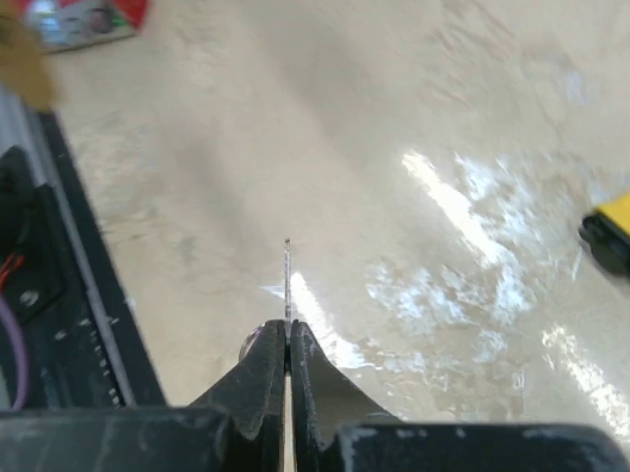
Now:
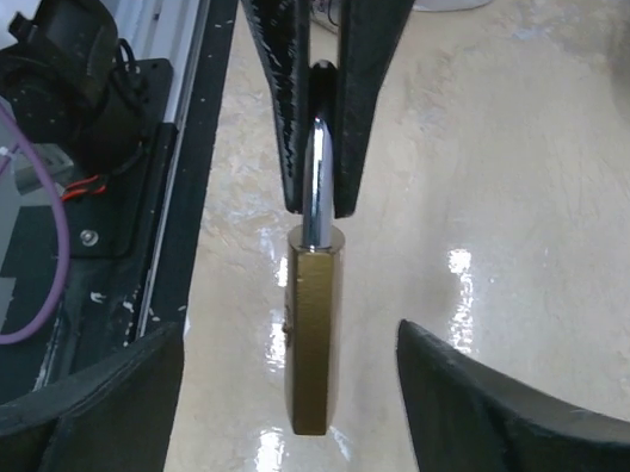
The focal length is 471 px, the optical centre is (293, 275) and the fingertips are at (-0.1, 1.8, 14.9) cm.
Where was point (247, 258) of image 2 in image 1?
[144, 226]
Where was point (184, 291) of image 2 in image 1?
[117, 283]
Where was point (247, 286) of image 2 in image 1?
[155, 244]
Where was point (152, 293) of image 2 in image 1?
[102, 305]
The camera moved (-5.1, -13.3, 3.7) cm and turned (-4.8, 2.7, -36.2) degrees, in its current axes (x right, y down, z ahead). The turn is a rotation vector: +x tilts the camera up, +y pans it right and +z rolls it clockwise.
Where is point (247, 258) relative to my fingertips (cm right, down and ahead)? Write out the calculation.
Match in image 1: (144, 226)
Lens distortion: small
Corrected for the turn = (144, 226) rotated by (4.8, -2.7, 36.2) degrees = (190, 99)
Shift in y = 99 - 258 = -159 px
Pixels from centre = 99 - 275 = -176 px
Depth = (focal length × move down - pixels from centre × move ahead) / shift = (471 × (-13.3) - (-176) × 3.7) / (-159) = (-6264.3 - (-651.2)) / (-159) = -5613.1 / (-159) = 35.3 cm
Right of the camera = (x - centre x) × depth / focal length = (247 - 293) × 35.3 / 471 = -3.4 cm
Down from the camera = (y - centre y) × depth / focal length = (258 - 275) × 35.3 / 471 = -1.3 cm
From the fingertips = (right, down, depth) - fingertips = (-3.4, -1.3, 35.3) - (-0.1, 1.8, 14.9) = (-3.3, -3.1, 20.4) cm
Between the fingers? no
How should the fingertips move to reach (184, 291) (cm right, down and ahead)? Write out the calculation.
Match in image 1: (117, 283)
Lens distortion: small
Corrected for the turn = (117, 283) rotated by (4.8, -2.7, 36.2) degrees = (133, 130)
Shift in y = 130 - 291 = -161 px
Pixels from centre = 130 - 275 = -145 px
Depth = (focal length × move down - pixels from centre × move ahead) / shift = (471 × (-13.3) - (-145) × 3.7) / (-161) = (-6264.3 - (-536.5)) / (-161) = -5727.8 / (-161) = 35.6 cm
Right of the camera = (x - centre x) × depth / focal length = (184 - 293) × 35.6 / 471 = -8.2 cm
Down from the camera = (y - centre y) × depth / focal length = (291 - 275) × 35.6 / 471 = 1.2 cm
From the fingertips = (right, down, depth) - fingertips = (-8.2, 1.2, 35.6) - (-0.1, 1.8, 14.9) = (-8.1, -0.6, 20.7) cm
Between the fingers? no
